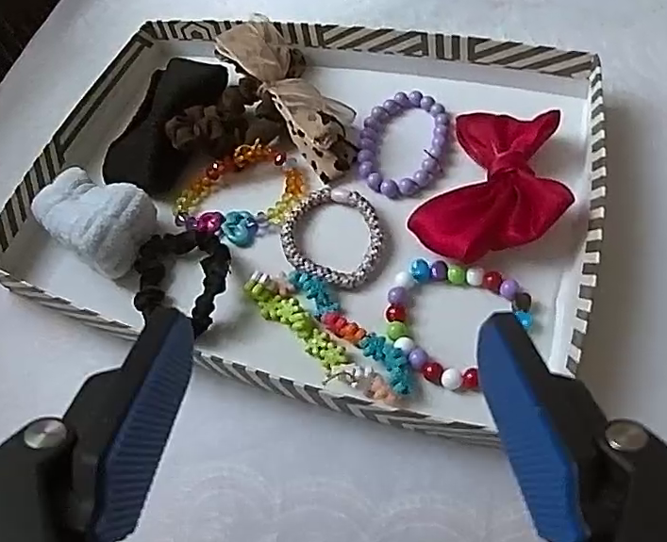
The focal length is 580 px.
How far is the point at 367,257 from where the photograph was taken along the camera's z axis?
29.5 centimetres

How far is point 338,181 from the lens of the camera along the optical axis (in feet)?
1.088

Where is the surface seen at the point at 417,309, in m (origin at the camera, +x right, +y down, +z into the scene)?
(0.041, 0.019, 0.281)

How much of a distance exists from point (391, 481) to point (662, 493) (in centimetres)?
18.8

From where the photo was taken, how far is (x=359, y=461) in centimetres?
25.1

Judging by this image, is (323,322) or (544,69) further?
(544,69)

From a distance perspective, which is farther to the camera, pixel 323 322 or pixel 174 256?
pixel 174 256

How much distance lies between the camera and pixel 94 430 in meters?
0.082

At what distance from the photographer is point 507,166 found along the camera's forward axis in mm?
290

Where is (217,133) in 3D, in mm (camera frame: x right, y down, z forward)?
(-69, -80, 330)

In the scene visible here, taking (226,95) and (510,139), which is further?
(226,95)

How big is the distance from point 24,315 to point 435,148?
26.9cm

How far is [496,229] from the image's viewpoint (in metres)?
0.272

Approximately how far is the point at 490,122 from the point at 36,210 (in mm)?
273

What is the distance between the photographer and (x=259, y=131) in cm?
33.9

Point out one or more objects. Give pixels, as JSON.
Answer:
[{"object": "multicolored bead bracelet", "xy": [456, 324]}, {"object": "neon spiky bracelet", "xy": [324, 329]}]

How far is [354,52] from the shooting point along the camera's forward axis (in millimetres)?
365

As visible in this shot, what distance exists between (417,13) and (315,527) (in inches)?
13.09
